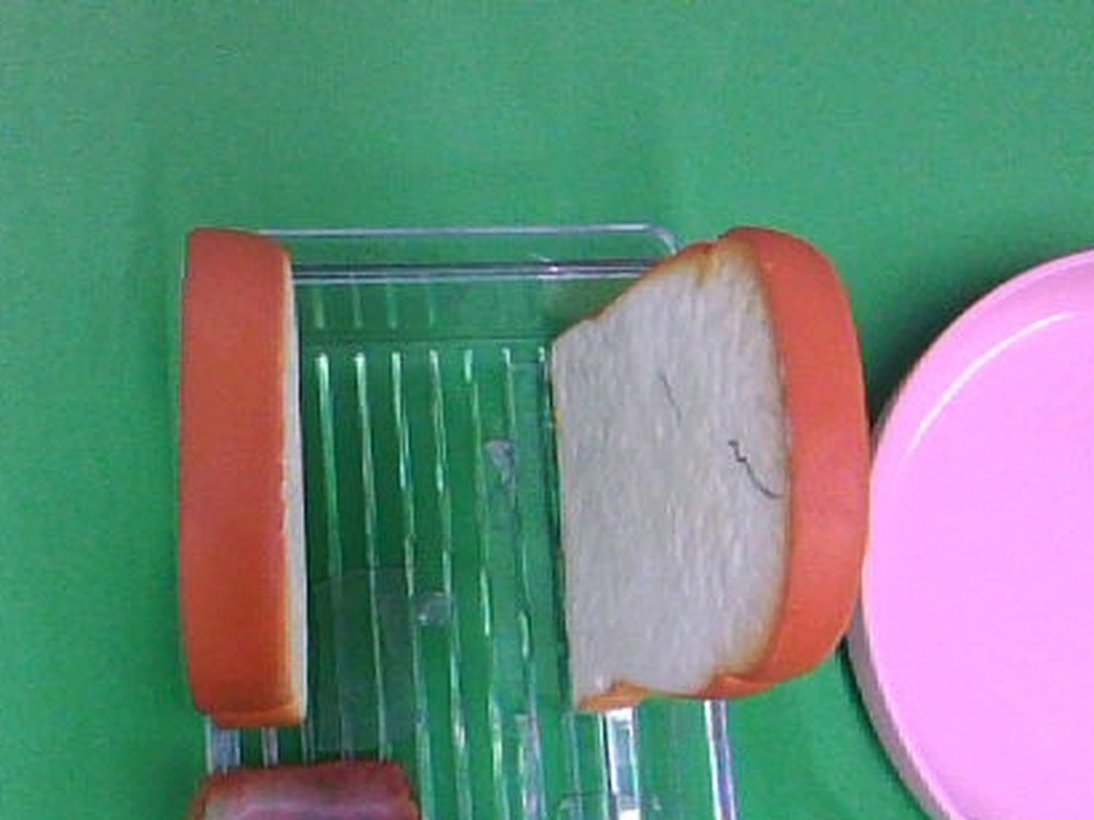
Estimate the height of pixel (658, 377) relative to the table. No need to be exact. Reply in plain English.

Measured up from the table, pixel (658, 377) is at 79 millimetres.

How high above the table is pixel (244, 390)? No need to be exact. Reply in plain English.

Relative to the table, the height of pixel (244, 390) is 133 millimetres.

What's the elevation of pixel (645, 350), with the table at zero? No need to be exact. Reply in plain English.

Relative to the table, the height of pixel (645, 350) is 71 millimetres.

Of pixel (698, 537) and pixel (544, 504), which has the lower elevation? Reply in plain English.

Of pixel (698, 537) and pixel (544, 504), pixel (544, 504) is lower.

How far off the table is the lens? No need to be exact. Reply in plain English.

The camera is 372 millimetres above the table.

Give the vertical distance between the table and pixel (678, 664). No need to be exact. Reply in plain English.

Pixel (678, 664) is 79 millimetres above the table.

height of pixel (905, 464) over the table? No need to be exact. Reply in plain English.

Measured up from the table, pixel (905, 464) is at 16 millimetres.

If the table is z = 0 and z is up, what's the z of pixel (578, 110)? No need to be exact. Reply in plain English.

Relative to the table, the height of pixel (578, 110) is 0 millimetres.

